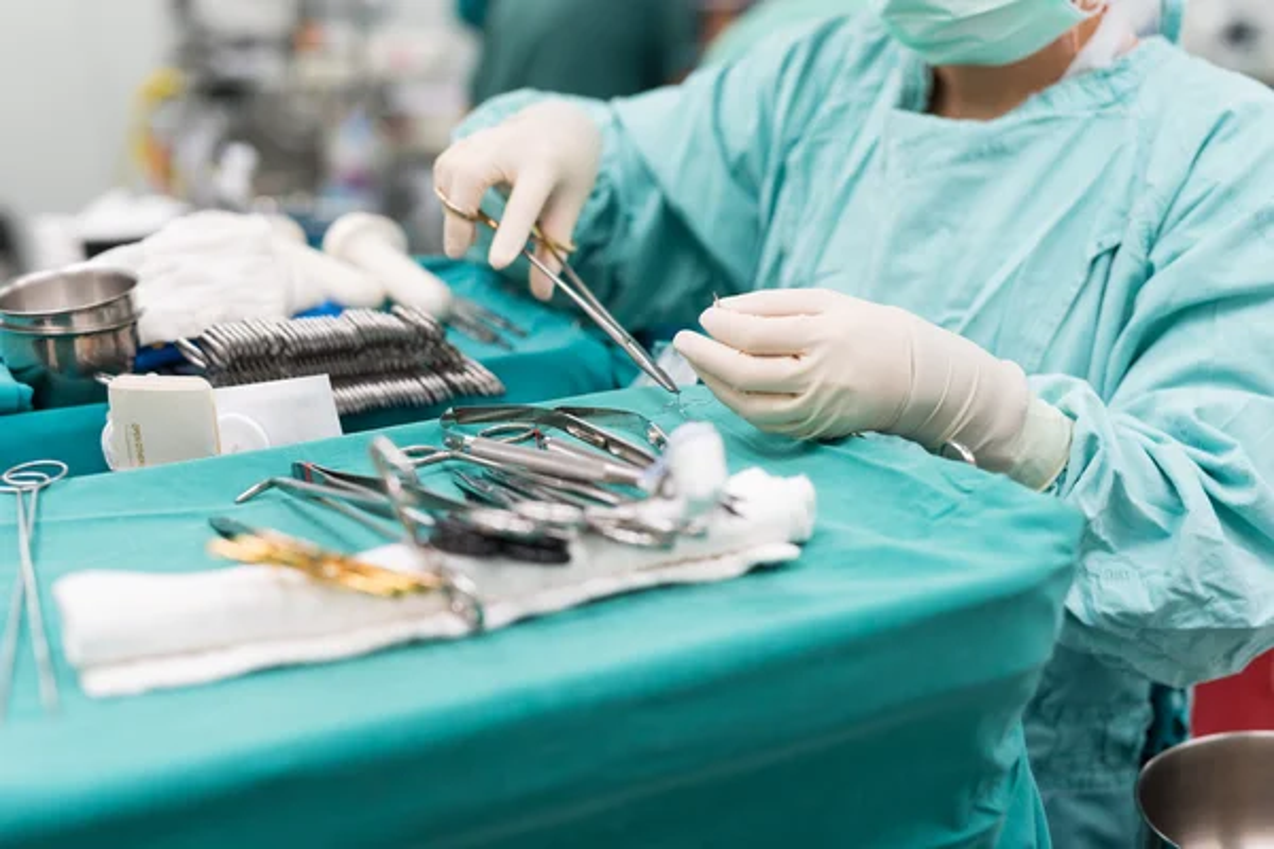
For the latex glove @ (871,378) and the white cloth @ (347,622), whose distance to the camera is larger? the latex glove
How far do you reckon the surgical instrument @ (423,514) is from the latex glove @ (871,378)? 26.7 cm
